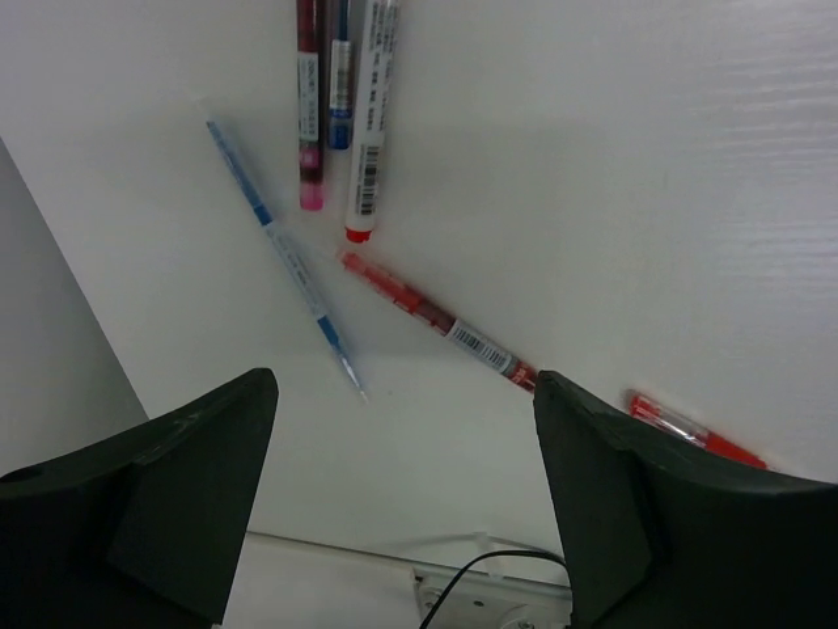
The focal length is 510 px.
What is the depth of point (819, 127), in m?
0.152
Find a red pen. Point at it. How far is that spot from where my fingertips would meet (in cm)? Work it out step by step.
Where the fingertips would meet: pixel (402, 377), depth ≈ 14.9 cm
Red pen: pixel (644, 409), depth ≈ 21.8 cm
Ahead = object depth − fingertip depth = 21.8 − 14.9 = 6.9 cm
Right of the fingertips ≈ 10.1 cm
Down from the fingertips ≈ 2.1 cm
Total distance = √(ahead² + right² + down²) = √(6.9² + 10.1² + 2.1²) = 12.4 cm
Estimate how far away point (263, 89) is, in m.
0.190
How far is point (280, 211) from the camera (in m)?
0.215
